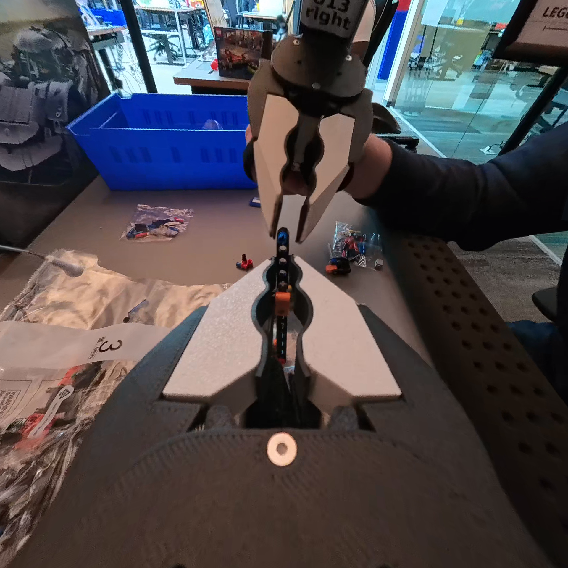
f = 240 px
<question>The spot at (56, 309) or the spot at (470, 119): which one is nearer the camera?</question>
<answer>the spot at (56, 309)</answer>
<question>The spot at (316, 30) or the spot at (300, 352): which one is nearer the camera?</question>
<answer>the spot at (300, 352)</answer>
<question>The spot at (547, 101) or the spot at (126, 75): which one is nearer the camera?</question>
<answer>the spot at (547, 101)</answer>
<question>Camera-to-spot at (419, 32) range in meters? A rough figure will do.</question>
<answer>3.13 m</answer>
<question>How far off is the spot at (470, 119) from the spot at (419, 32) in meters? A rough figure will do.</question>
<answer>1.32 m</answer>
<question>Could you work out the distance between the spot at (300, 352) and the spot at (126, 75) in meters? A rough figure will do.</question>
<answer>4.63 m</answer>
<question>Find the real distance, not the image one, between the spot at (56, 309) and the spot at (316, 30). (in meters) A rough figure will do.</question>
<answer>0.34 m</answer>
